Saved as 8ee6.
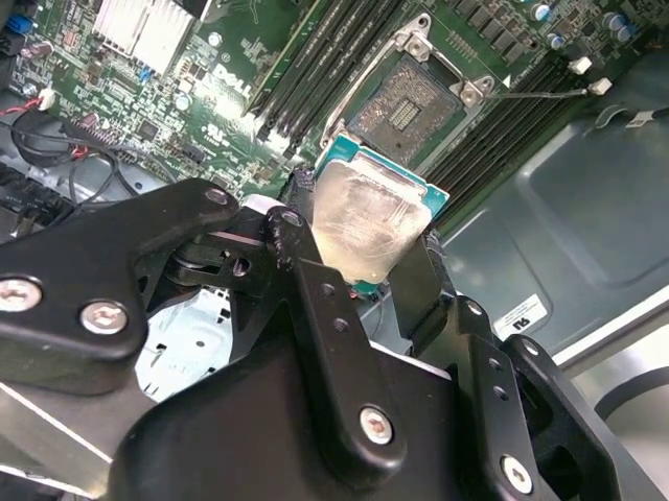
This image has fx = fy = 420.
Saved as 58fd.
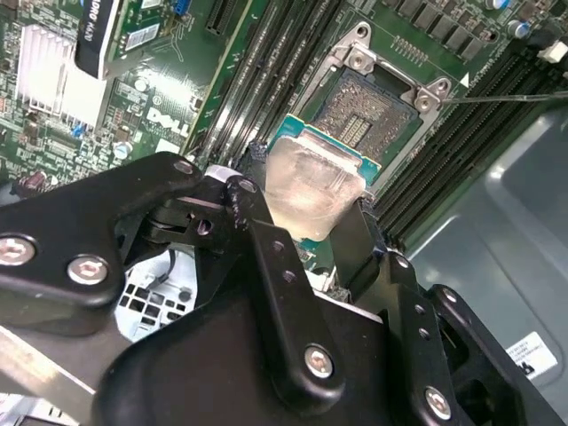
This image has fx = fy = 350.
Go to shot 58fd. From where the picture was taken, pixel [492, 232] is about 0.206 m away.
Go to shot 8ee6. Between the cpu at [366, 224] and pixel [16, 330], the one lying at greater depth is the cpu at [366, 224].
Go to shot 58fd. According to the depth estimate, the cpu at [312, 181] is 0.144 m from the camera.
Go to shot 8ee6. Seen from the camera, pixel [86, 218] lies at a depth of 0.076 m.
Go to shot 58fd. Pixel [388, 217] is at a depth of 0.246 m.
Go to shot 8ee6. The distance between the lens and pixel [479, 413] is 0.076 m.
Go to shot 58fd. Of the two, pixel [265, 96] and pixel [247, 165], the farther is pixel [265, 96].
